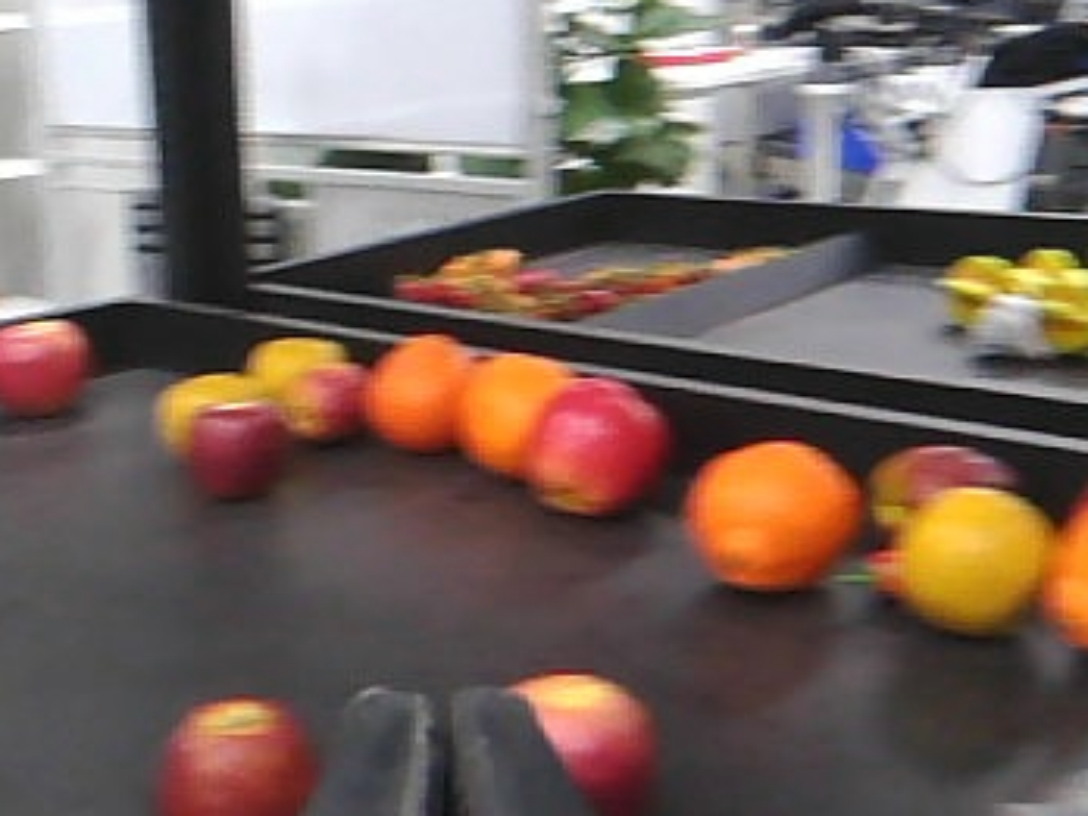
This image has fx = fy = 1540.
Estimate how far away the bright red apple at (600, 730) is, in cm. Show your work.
Real span ~ 6.5 cm
Edge pixels: (560, 672), (648, 801)
Apparent span = sqrt((648 - 560)**2 + (801 - 672)**2) = 156 px
Depth = focal length * real span / apparent span = 1540 * 6.5 / 156 = 64.2 cm
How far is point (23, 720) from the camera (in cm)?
81.7
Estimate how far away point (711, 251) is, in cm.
205.6
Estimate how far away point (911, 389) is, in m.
1.143
